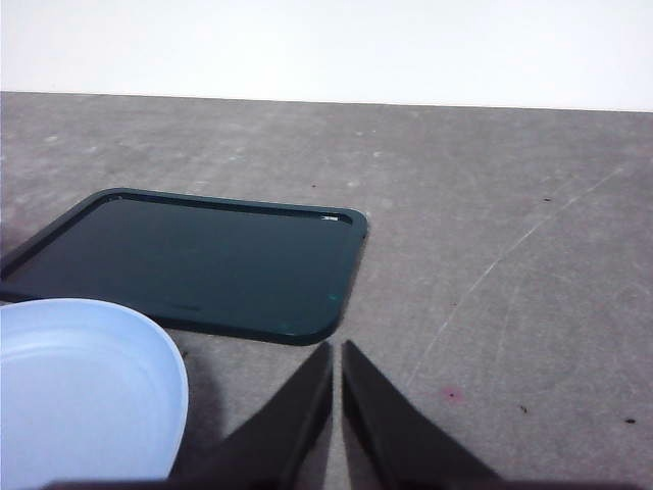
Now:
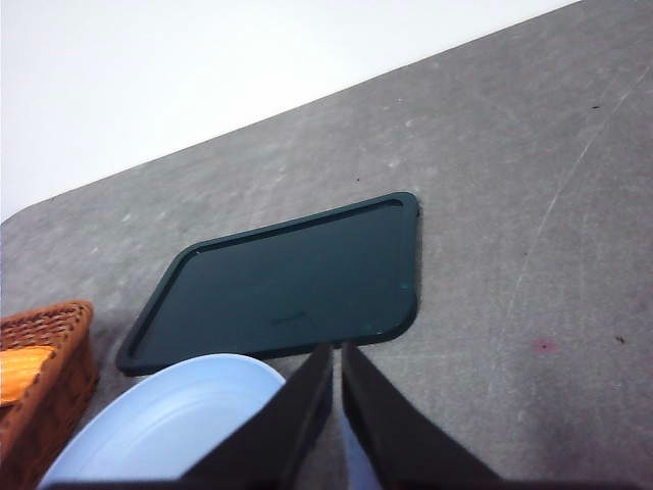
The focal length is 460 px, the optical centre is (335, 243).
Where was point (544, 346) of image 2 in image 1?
[451, 395]
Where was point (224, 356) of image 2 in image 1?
[117, 308]
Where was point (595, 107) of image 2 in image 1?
[546, 200]
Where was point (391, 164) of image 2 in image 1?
[350, 184]
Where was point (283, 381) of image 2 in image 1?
[176, 351]
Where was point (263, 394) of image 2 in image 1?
[147, 361]
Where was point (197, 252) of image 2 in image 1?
[119, 197]
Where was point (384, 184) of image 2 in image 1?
[338, 198]
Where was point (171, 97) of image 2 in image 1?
[148, 39]
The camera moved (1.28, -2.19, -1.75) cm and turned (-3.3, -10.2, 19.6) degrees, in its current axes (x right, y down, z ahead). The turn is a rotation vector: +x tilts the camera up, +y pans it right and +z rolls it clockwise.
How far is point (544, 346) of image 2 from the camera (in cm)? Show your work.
Match in image 1: (451, 395)
Lens distortion: small
With the camera's turn undone = (451, 395) rotated by (3.3, 10.2, -19.6) degrees = (583, 312)
Parallax in x = 583 - 544 = 39 px
Pixels from centre = 583 - 335 = 248 px
Depth = (focal length · move right - pixels from centre · move ahead) / parallax = (460 · 1.28 - 248 · (-1.75)) / 39 = (588.8 - (-434)) / 39 = 1022.8 / 39 = 26.2 cm
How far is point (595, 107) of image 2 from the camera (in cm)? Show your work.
Match in image 1: (546, 200)
Lens distortion: small
With the camera's turn undone = (546, 200) rotated by (3.3, 10.2, -19.6) degrees = (621, 76)
Parallax in y = 76 - 107 = -31 px
Pixels from centre = 76 - 243 = -167 px
Depth = (focal length · move down - pixels from centre · move ahead) / parallax = (460 · (-2.19) - (-167) · (-1.75)) / (-31) = (-1007.4 - 292.25) / (-31) = -1299.65 / (-31) = 41.9 cm
